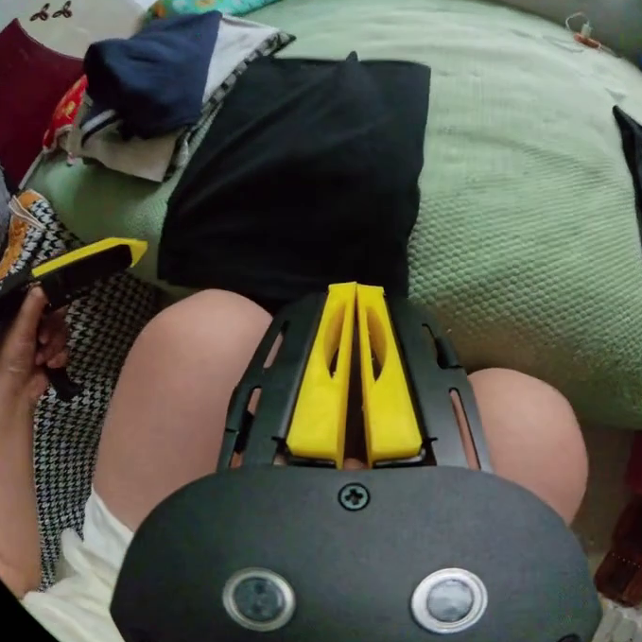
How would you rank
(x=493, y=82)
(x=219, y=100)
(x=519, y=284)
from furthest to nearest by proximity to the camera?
1. (x=219, y=100)
2. (x=493, y=82)
3. (x=519, y=284)

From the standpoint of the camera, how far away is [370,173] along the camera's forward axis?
0.213 m

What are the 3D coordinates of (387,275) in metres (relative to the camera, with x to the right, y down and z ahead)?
(0.055, -0.038, 0.211)

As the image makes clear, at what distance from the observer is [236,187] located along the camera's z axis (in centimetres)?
24.4

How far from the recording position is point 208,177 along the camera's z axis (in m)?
0.258

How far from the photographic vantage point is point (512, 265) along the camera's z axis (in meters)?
0.176

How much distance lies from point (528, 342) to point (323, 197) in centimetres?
22.2

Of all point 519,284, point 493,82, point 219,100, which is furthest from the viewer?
point 219,100

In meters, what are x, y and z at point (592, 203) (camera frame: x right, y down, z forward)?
(0.282, -0.118, 0.160)

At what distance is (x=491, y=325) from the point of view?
18.7 cm

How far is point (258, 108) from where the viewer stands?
0.894 ft

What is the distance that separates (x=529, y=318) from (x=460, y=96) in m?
0.310

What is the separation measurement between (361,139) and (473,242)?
0.157 meters

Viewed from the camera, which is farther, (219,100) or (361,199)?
(219,100)

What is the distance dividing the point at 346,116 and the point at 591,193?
0.296m

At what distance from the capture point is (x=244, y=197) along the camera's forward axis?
24.3 cm

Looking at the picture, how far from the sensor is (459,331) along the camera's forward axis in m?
0.201

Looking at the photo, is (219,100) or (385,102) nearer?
(385,102)

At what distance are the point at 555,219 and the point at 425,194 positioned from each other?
13.2 cm

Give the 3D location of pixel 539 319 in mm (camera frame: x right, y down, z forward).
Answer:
(178, 3, 168)

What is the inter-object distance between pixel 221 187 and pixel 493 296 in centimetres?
28.0

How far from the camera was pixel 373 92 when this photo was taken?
24.6cm

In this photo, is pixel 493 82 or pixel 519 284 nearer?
pixel 519 284
